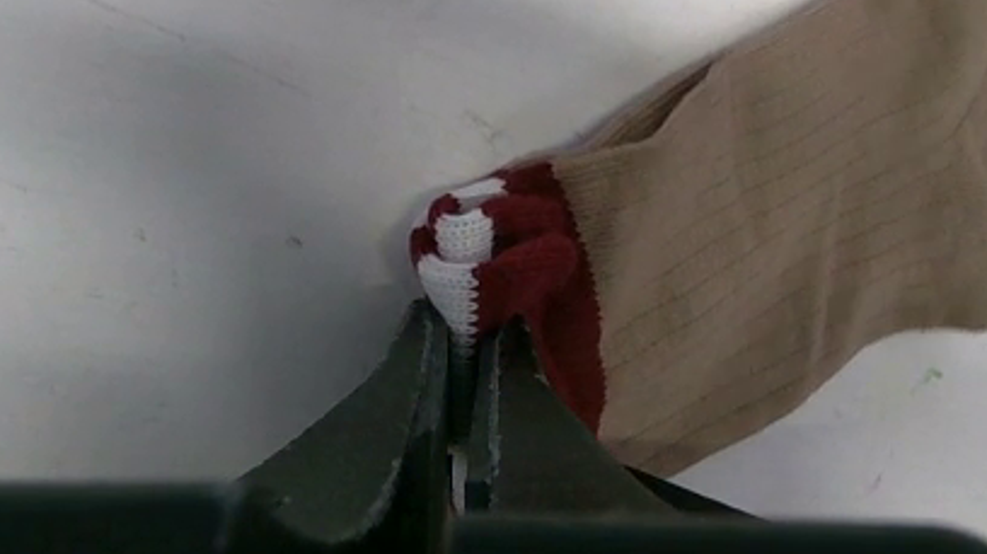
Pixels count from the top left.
Is the tan fabric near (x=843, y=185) to the gripper's left or to its right? Tell me briefly. Right, I think.
What's the range from the camera to the tan fabric, in inches? Tell me briefly. It's 8 inches away.
